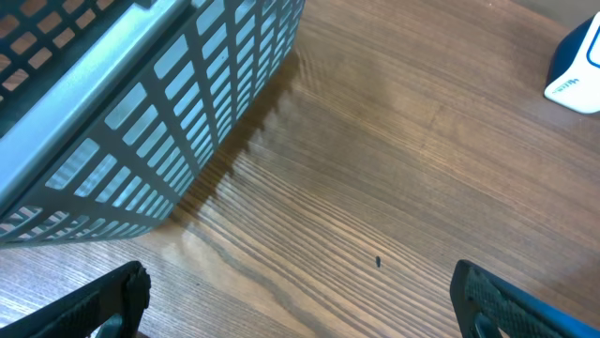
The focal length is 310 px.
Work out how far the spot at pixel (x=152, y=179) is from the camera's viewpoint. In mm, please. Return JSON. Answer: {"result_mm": 234}
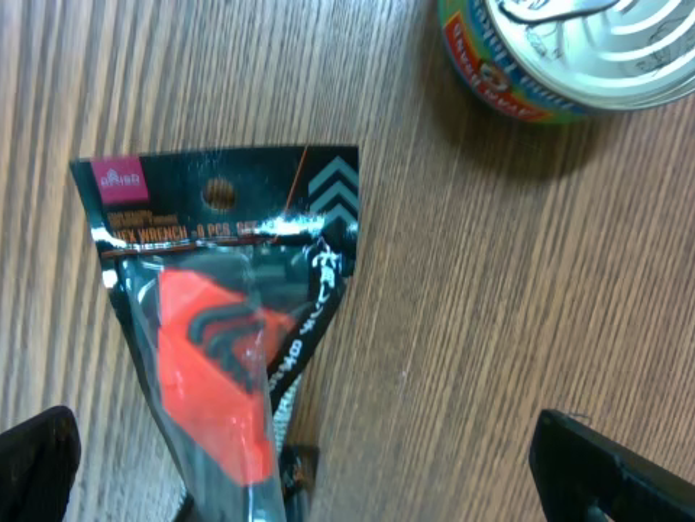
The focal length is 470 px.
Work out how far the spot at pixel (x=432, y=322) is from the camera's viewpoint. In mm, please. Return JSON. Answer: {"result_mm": 160}
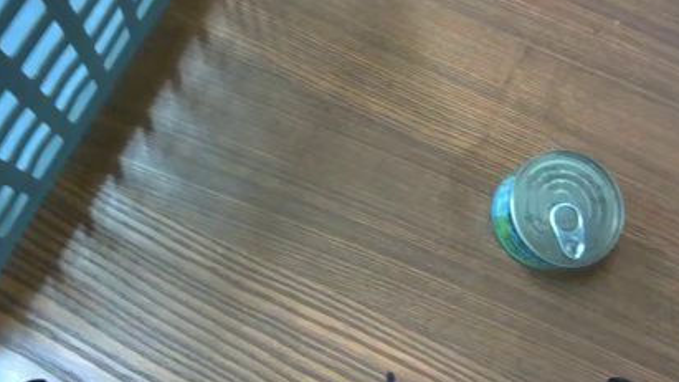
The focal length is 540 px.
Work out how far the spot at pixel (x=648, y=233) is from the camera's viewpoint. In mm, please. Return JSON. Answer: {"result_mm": 375}
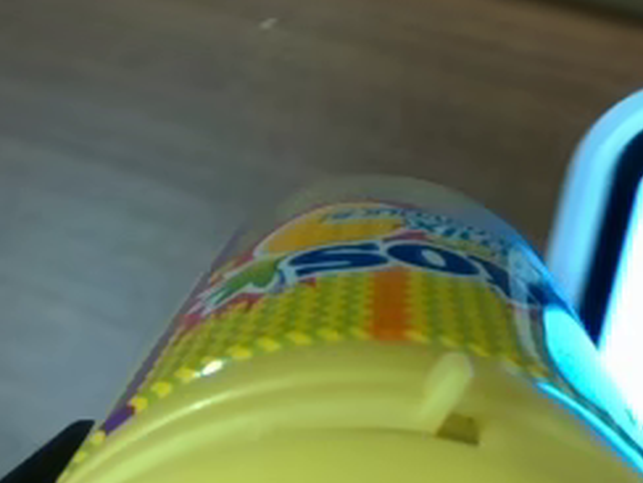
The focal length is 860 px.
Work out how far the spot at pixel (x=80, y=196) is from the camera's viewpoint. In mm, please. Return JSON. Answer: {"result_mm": 288}
